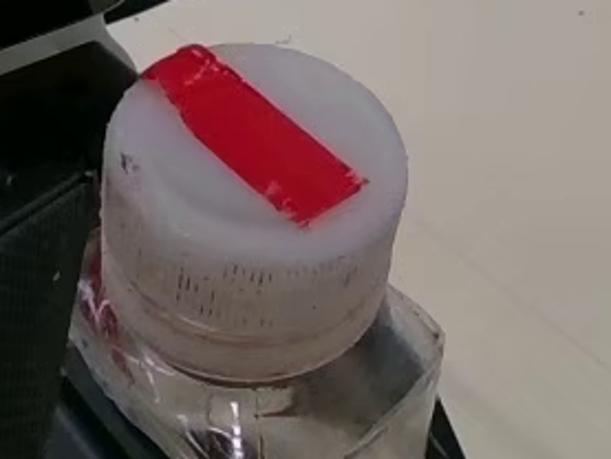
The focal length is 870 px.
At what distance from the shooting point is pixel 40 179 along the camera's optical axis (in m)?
0.093

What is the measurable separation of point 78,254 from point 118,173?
0.092ft

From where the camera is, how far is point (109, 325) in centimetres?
13.9

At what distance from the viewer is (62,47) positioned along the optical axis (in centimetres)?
18.3

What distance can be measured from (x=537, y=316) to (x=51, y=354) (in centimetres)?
29.6

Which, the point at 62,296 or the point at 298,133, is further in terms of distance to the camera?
the point at 298,133

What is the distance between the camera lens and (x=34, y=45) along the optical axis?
0.568 ft

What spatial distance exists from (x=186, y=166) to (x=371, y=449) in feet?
0.184

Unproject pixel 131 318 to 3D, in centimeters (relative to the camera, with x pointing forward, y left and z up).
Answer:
(13.4, 2.6, -1.3)

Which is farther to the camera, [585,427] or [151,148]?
[585,427]

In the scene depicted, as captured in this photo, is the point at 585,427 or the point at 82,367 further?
the point at 585,427

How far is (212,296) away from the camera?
12.2cm

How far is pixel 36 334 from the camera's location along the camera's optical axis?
0.084 metres

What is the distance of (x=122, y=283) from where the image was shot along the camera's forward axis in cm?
13.1

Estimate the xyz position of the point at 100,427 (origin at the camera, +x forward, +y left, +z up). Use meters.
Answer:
(0.143, 0.033, -0.031)

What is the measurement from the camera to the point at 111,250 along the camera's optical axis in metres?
0.132

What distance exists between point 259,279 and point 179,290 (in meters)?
0.012

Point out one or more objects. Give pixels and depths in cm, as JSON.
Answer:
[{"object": "whitish-pink cap", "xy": [254, 190], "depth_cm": 12.2}]
